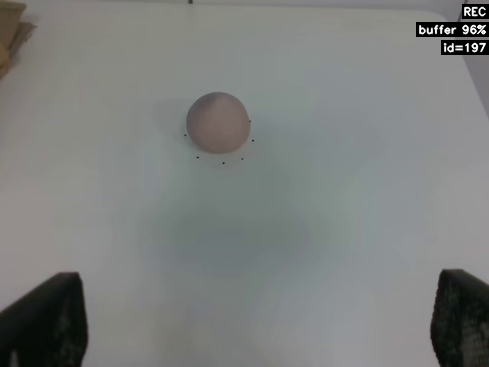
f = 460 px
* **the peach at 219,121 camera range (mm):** 471
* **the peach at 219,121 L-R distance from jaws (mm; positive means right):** -18
